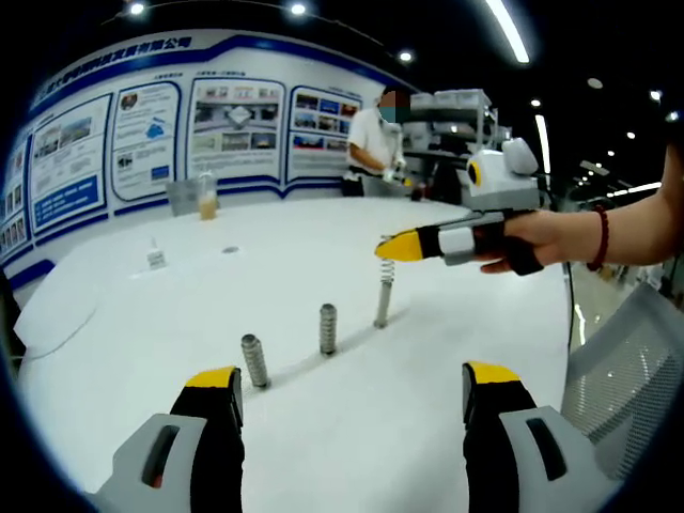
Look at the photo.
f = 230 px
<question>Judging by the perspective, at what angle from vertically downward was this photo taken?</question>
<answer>68 deg</answer>
